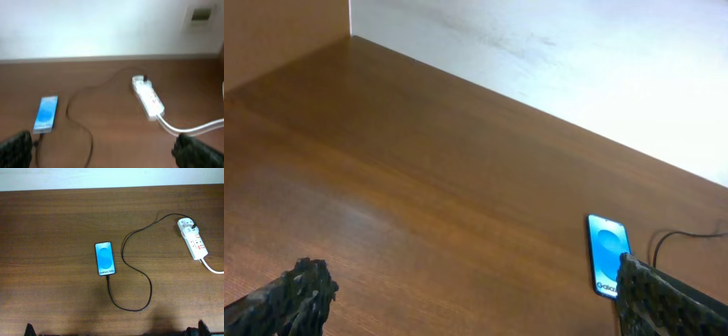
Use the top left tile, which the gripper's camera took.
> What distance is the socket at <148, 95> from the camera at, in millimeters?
The depth is 622 mm.
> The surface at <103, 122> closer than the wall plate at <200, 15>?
Yes
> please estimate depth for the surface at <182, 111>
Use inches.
Roughly 23.4 in.
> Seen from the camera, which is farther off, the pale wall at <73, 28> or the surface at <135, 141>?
The pale wall at <73, 28> is more distant.
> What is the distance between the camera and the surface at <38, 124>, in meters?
That's 0.557 m.
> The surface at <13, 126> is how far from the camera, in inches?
Maybe 22.1 in.
